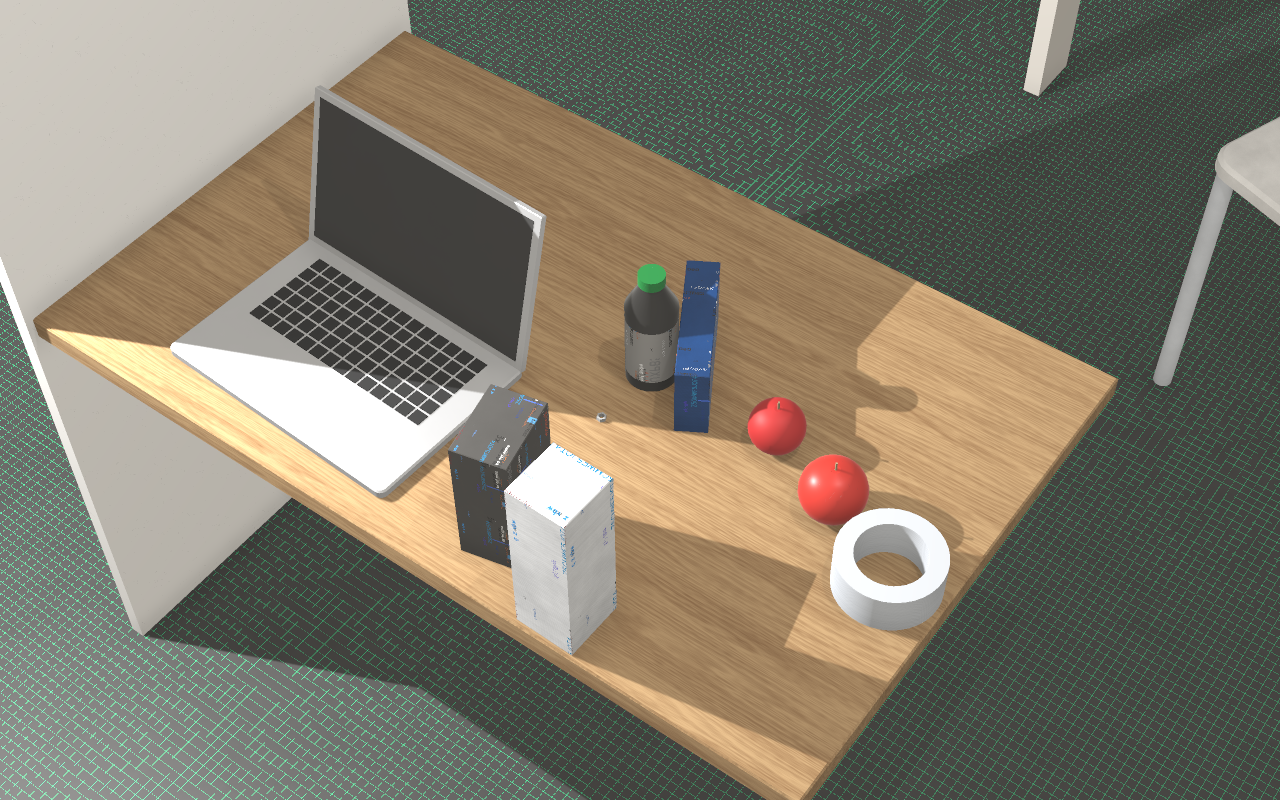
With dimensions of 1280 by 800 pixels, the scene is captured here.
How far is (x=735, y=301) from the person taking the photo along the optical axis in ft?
6.985

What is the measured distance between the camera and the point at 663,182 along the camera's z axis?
226.0 cm

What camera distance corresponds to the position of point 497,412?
1807mm

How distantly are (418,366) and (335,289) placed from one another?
0.158 meters

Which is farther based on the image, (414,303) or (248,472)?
(248,472)

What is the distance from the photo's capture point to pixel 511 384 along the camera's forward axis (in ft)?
6.700

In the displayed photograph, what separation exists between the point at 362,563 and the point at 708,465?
86.3 cm

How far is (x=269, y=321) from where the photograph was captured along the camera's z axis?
6.872 ft

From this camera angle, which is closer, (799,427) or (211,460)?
(799,427)

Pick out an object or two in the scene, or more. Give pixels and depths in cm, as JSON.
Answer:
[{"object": "laptop", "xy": [380, 304], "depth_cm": 211.1}, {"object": "bottle", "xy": [651, 331], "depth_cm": 196.7}]

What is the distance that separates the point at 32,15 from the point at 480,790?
1130mm

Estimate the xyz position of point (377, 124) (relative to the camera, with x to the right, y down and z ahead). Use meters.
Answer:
(-0.285, -0.300, 2.018)

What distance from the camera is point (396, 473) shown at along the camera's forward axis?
1.953 metres

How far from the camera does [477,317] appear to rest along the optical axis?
6.729 feet

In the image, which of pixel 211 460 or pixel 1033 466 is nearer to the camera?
pixel 1033 466

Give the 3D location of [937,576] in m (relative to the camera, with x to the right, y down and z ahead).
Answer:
(0.292, 0.173, 1.820)

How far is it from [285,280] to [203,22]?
0.309 meters

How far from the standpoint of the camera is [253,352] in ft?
6.776
